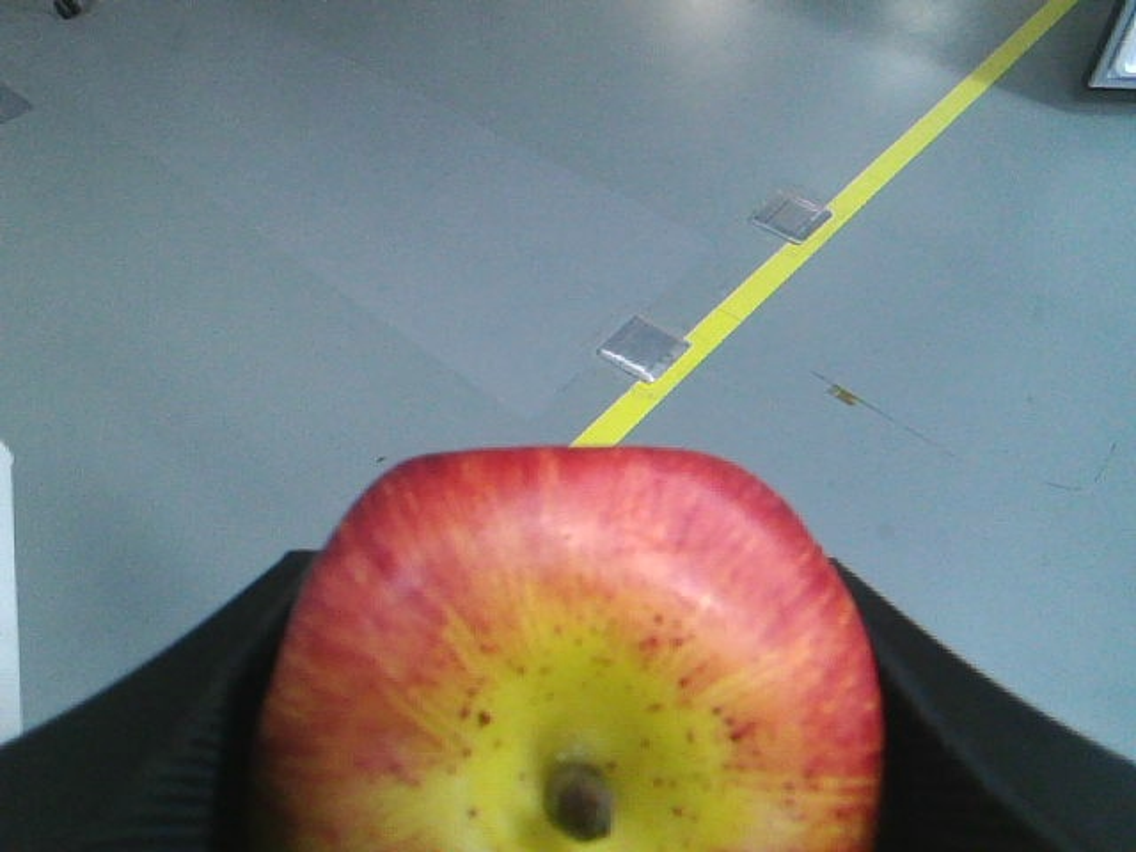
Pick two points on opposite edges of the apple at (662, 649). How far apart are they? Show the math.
Actual size ~ 6.2 cm
Endpoints: (279, 649), (870, 649)
Size in the image = 870 - 279 = 591 px
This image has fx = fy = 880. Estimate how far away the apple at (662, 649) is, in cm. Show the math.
Distance from the camera = focal length * actual size / size in the image = 880 * 6.2 / 591 = 9.2 cm
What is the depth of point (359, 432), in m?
1.405
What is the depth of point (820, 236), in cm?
164.7
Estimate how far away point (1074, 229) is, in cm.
162.2
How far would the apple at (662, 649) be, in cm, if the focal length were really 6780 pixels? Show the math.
Distance from the camera = focal length * actual size / size in the image = 6780 * 6.2 / 591 = 71.1 cm
